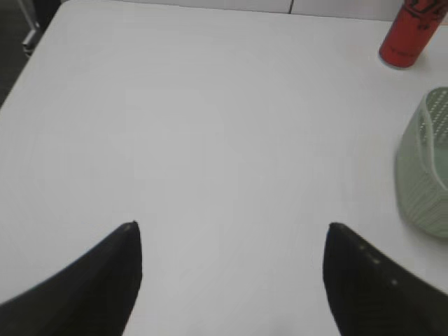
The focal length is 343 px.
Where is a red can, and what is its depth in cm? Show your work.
Location: (411, 31)
Edge pixels: (394, 20), (429, 38)
Apparent size = √((429 - 394)² + (38 - 20)²) = 39 px
Actual size ≈ 5.7 cm
Distance = focal length · actual size / apparent size = 343 · 5.7 / 39 = 50.1 cm
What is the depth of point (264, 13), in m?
0.590
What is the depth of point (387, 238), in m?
0.386
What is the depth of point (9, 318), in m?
0.065
